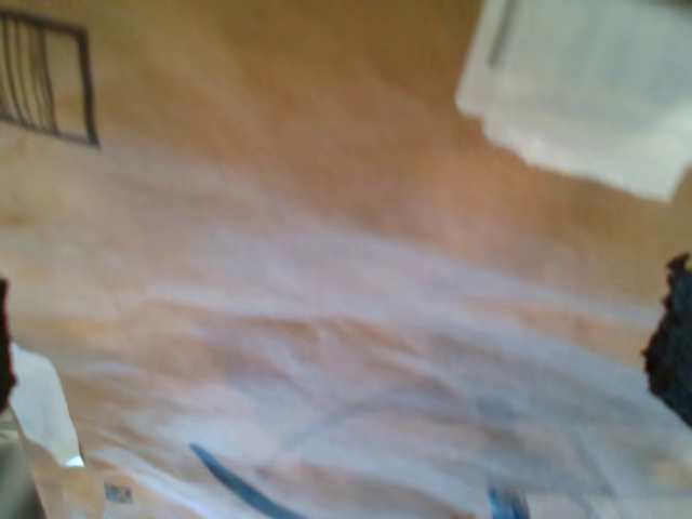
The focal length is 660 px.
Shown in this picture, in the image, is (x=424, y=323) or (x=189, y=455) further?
(x=189, y=455)

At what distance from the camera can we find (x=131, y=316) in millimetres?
287

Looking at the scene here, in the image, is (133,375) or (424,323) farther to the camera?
(133,375)

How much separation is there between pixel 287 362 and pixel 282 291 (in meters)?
0.05

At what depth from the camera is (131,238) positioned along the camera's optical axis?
235 mm

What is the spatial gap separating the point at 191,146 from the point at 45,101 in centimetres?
4.3

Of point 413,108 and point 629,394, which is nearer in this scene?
point 413,108

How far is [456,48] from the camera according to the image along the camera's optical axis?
15.2cm

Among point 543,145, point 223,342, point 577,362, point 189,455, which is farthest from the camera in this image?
point 189,455

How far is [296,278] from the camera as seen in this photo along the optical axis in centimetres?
22.9

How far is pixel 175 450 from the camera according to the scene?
0.37 metres

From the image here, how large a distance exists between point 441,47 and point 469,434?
180 mm

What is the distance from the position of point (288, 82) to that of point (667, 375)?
109 millimetres

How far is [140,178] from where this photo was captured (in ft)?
0.67

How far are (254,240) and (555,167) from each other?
9.8 cm

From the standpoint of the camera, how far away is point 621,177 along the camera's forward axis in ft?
0.54

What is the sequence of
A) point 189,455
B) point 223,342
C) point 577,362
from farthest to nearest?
point 189,455 → point 223,342 → point 577,362

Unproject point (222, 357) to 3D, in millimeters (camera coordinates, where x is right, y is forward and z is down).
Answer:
(-54, 292, 41)

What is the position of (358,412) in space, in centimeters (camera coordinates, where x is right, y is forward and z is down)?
(0.7, 29.2, 6.6)

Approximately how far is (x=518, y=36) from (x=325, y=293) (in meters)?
0.11

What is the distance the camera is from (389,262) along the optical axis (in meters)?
0.21

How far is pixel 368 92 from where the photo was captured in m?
0.16

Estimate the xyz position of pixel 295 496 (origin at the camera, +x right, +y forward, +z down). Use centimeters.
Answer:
(-2.6, 36.0, 12.7)
